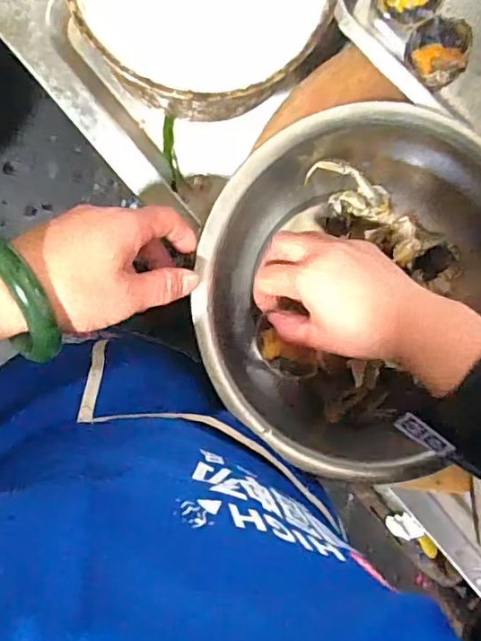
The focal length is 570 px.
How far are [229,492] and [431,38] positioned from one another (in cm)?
42.2

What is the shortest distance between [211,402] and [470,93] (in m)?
0.35

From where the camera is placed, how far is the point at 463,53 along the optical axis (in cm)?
47.0

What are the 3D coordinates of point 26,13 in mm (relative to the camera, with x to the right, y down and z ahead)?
(-188, -270, 493)

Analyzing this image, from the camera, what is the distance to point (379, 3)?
0.47 meters

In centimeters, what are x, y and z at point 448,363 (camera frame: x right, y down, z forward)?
(12.3, 2.5, 33.3)

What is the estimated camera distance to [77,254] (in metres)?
0.30

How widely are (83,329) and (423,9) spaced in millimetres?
396

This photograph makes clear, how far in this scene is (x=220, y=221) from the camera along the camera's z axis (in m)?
0.40

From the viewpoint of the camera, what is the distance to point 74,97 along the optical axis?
50.0cm

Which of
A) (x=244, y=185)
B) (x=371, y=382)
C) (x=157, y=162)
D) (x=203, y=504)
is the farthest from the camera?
(x=157, y=162)

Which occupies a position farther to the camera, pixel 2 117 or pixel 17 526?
pixel 2 117

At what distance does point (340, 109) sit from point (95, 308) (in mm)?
227

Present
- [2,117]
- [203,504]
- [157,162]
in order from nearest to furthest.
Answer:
[203,504]
[157,162]
[2,117]

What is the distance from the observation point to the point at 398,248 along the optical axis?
0.48 meters

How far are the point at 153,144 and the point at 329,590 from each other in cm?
40.7

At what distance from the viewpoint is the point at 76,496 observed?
0.23 metres

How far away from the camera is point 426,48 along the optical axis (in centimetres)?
47.2

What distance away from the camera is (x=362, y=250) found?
1.264 ft

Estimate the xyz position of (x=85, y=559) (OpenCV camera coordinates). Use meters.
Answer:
(-0.051, 0.079, 0.191)

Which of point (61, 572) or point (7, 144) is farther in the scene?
point (7, 144)

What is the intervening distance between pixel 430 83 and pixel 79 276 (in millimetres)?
346

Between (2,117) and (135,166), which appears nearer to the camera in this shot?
(135,166)
